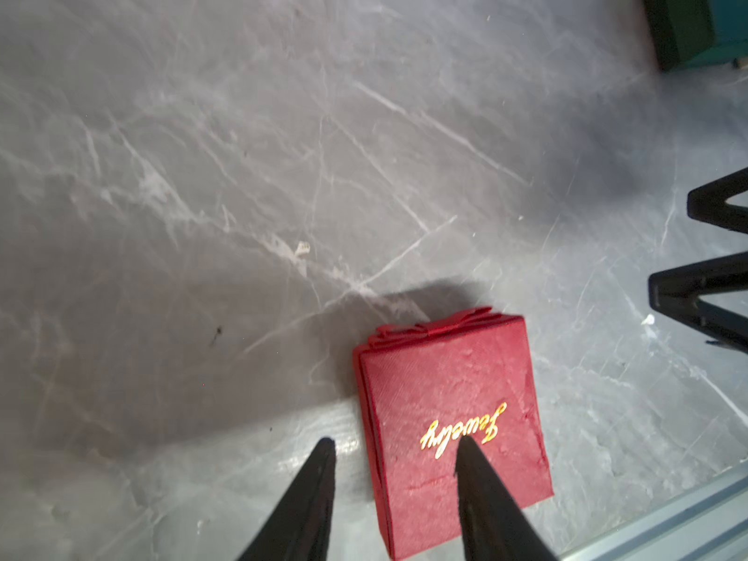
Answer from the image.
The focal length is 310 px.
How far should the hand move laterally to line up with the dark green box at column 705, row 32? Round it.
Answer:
right: 21 centimetres
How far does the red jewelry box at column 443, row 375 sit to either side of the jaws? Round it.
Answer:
right: 2 centimetres
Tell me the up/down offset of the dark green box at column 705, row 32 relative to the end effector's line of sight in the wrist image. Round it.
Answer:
up: 13 centimetres
